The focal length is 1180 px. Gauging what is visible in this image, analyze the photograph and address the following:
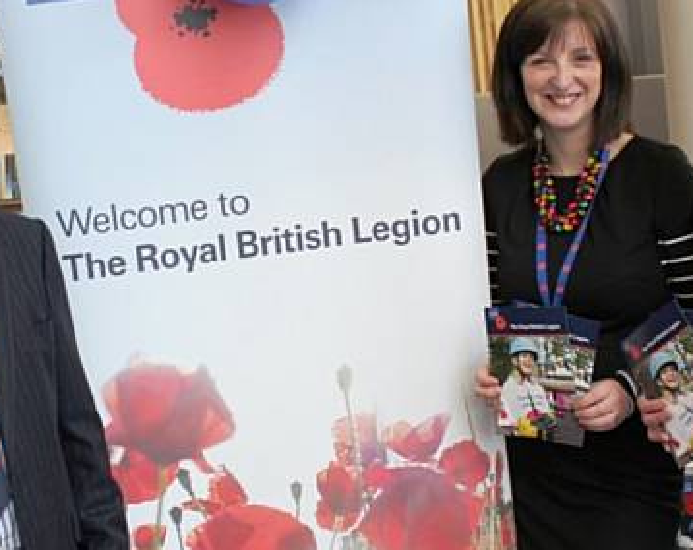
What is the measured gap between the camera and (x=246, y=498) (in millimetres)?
2329

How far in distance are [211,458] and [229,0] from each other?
88cm

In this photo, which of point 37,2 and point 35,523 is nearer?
point 35,523

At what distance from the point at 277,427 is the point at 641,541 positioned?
731mm

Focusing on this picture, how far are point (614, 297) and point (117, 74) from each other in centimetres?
101

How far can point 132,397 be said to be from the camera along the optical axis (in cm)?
229

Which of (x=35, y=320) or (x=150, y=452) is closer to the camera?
(x=35, y=320)

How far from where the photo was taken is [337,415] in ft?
7.63

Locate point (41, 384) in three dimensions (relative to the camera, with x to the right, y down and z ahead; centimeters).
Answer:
(-49, 17, 187)

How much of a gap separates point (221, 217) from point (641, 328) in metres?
0.81

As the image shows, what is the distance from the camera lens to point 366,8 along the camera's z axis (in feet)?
7.31

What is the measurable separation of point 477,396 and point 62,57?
1.02 meters

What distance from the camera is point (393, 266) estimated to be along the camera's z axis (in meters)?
2.30

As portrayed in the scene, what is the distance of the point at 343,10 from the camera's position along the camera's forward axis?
7.32ft

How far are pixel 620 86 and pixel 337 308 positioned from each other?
67 cm

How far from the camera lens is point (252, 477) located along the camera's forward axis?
2326mm

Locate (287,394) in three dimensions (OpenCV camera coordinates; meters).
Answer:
(-0.12, 0.23, 2.31)

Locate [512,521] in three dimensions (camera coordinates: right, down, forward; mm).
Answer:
(331, 494, 2349)

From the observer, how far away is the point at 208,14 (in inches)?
87.4

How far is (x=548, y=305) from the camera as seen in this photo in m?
2.19

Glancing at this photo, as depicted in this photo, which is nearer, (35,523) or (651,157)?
(35,523)
